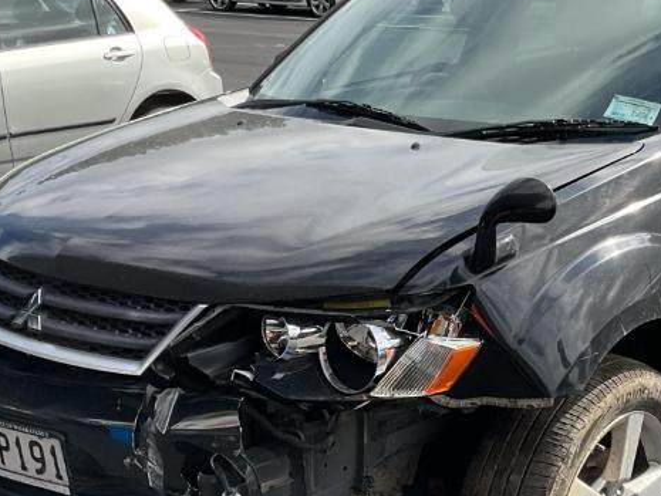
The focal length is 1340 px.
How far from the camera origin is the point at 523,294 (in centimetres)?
304

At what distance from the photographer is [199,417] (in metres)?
2.95

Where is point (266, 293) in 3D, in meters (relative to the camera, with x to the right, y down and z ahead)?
(-0.14, 0.10, 2.98)

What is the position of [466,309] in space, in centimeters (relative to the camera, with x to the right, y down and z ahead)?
(31, 14, 299)

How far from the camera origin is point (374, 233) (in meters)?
3.10

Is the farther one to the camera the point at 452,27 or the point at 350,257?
the point at 452,27

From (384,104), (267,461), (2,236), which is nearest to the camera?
(267,461)

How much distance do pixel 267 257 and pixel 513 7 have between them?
165 centimetres

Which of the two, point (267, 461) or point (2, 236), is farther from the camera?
point (2, 236)

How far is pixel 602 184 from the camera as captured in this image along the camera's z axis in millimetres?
3354

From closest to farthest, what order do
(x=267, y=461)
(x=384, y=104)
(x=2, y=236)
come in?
(x=267, y=461)
(x=2, y=236)
(x=384, y=104)

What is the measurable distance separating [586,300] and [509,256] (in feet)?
0.75

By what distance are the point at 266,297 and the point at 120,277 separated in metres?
0.40

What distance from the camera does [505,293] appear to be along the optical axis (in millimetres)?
3020

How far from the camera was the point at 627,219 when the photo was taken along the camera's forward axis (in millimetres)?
3348

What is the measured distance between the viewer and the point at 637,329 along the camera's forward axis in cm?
342

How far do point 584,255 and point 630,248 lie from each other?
165mm

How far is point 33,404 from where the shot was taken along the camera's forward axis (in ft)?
10.5

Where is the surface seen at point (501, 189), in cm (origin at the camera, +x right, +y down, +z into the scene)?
(40, -14, 314)

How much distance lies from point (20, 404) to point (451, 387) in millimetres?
1048

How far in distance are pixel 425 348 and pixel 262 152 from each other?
1.10 m

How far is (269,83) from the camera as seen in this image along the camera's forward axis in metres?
4.82

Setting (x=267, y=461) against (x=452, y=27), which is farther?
(x=452, y=27)
